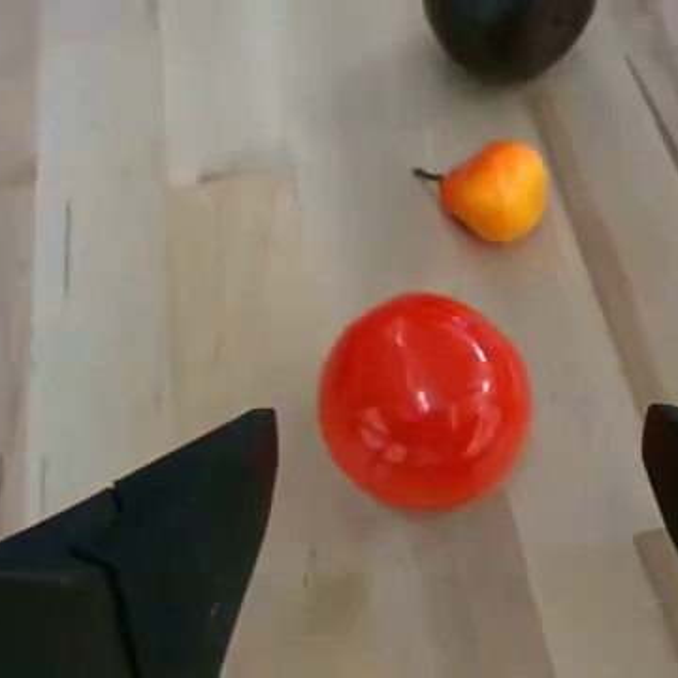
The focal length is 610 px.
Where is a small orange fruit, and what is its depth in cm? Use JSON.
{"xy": [492, 193], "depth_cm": 18.5}
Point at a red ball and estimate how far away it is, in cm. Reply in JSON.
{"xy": [422, 400], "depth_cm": 13.9}
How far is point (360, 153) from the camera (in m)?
0.220
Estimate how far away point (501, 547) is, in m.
0.169
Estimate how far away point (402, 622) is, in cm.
16.2
